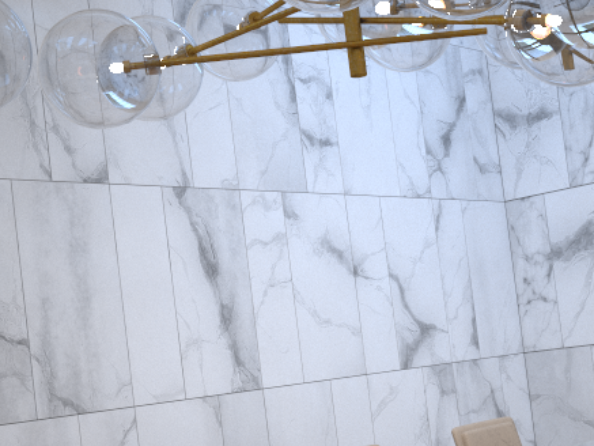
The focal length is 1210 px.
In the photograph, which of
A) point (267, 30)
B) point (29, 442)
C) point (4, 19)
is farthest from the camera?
point (29, 442)

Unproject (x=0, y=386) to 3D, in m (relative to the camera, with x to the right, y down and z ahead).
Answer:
(-1.48, 0.83, 6.18)

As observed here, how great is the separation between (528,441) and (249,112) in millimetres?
3676

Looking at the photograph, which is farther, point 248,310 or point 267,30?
point 248,310

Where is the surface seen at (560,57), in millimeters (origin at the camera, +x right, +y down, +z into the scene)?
(548, -344, 2493)

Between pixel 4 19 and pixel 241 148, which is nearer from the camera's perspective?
pixel 4 19

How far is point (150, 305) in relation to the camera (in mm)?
6962

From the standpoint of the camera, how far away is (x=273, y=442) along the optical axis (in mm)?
7473

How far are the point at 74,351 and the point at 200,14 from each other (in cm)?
341

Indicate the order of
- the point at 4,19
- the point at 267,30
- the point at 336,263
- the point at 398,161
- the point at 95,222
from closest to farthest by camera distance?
the point at 4,19 → the point at 267,30 → the point at 95,222 → the point at 336,263 → the point at 398,161

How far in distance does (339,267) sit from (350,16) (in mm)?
5227

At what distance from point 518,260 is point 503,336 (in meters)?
0.66

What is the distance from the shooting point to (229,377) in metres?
7.30

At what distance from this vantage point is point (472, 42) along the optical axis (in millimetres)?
9844

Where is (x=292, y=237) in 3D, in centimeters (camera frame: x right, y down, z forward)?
(-2, 9, 791)

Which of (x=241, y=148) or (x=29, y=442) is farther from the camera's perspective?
(x=241, y=148)

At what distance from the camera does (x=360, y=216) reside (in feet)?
27.7

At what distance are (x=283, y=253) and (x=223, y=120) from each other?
0.93 meters

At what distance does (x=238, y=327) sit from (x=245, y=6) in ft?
13.6

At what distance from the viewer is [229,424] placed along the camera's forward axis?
23.7 ft

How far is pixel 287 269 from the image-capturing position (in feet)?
25.7

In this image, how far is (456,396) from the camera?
8906 mm

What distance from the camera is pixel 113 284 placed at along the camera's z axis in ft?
22.3
